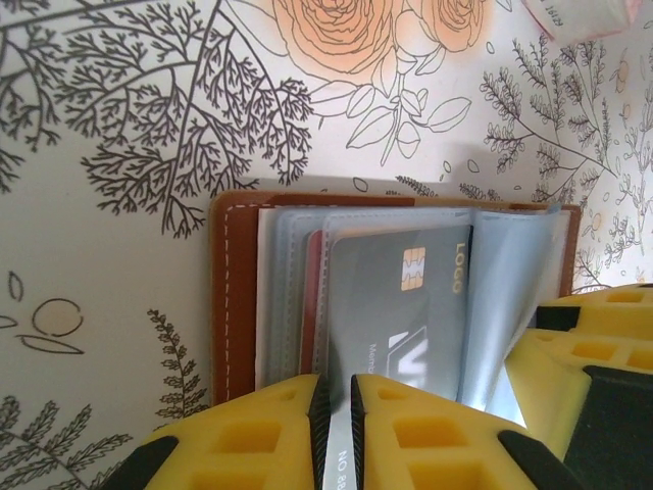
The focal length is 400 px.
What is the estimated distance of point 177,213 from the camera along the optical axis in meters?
0.079

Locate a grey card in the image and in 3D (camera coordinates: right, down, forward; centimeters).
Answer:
(393, 307), at (1.6, 1.6, 10.2)

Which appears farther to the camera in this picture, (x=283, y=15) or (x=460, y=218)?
(x=460, y=218)

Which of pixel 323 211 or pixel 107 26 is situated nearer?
pixel 107 26

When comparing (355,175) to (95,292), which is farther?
(355,175)

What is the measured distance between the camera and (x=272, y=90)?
86 millimetres

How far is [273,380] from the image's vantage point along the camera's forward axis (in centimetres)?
9.1

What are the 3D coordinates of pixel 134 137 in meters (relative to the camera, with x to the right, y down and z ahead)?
(-0.036, -0.020, 0.072)

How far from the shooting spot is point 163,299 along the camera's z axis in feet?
0.264

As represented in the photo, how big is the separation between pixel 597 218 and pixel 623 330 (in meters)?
0.087

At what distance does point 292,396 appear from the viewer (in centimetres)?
7.8

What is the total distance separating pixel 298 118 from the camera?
0.090 meters

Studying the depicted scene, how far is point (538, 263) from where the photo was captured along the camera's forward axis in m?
0.129

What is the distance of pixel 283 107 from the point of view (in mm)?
88

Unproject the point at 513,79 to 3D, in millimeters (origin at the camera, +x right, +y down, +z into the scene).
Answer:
(62, -57, 134)

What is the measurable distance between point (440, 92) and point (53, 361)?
0.114 m

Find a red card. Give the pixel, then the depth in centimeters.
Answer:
(311, 296), 8.9 centimeters

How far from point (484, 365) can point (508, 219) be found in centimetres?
4.6

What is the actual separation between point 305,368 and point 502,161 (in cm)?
10.0
